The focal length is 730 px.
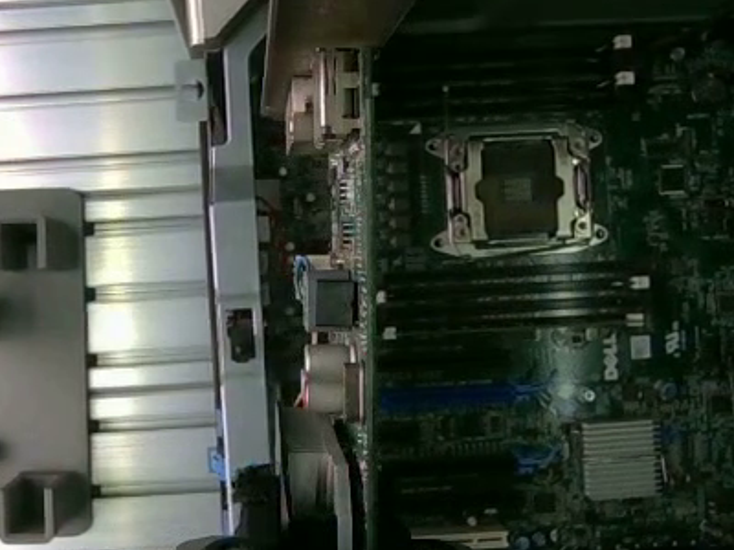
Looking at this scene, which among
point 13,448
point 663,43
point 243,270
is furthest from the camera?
point 663,43

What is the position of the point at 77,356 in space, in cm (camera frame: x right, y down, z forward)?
(-17.2, 4.9, 41.3)

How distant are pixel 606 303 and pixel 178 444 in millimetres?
264

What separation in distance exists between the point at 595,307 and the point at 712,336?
72mm

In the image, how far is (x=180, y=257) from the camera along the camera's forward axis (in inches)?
16.71

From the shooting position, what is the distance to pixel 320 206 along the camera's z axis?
1.363 feet

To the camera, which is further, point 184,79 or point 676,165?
point 676,165

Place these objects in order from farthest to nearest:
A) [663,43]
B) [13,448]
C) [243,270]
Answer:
[663,43] → [13,448] → [243,270]

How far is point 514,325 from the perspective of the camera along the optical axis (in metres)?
0.43

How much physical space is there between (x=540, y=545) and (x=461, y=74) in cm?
27.6

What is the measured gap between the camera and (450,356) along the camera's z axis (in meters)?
0.42

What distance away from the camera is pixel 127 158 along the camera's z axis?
422mm

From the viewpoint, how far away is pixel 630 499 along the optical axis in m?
0.44

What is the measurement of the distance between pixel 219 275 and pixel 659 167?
29.3 cm

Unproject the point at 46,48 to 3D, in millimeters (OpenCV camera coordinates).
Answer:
(-193, -137, 417)

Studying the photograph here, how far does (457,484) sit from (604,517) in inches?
3.47

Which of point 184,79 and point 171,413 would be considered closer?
point 184,79

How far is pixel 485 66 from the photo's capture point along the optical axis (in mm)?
429

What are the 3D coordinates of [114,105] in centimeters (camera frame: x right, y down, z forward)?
(-15.2, -10.2, 42.1)

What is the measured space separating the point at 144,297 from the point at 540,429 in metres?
0.24

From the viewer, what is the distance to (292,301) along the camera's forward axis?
1.333 feet

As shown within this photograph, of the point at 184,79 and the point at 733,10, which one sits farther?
the point at 733,10

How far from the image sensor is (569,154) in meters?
0.43
